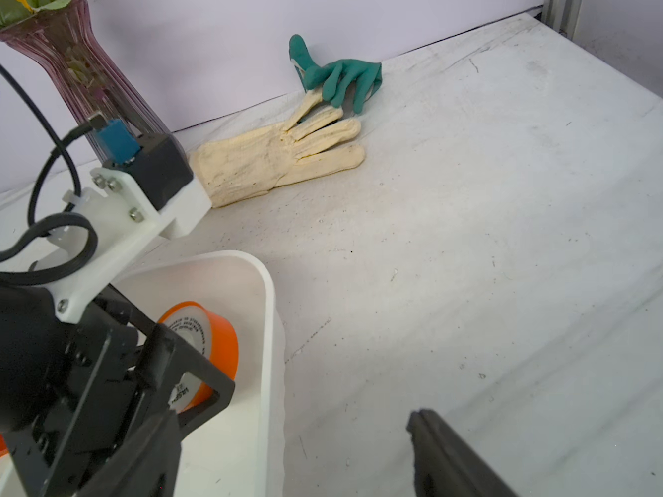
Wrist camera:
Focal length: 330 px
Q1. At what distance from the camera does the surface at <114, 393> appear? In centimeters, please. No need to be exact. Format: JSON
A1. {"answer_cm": 13}

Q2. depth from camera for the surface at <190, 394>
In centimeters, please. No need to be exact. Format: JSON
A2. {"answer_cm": 18}

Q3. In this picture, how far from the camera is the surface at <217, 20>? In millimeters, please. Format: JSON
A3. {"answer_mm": 435}

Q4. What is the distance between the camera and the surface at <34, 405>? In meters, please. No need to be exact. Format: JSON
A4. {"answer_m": 0.12}

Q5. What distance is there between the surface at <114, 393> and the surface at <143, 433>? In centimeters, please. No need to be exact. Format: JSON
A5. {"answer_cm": 7}

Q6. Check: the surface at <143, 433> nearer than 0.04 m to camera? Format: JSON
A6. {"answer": false}

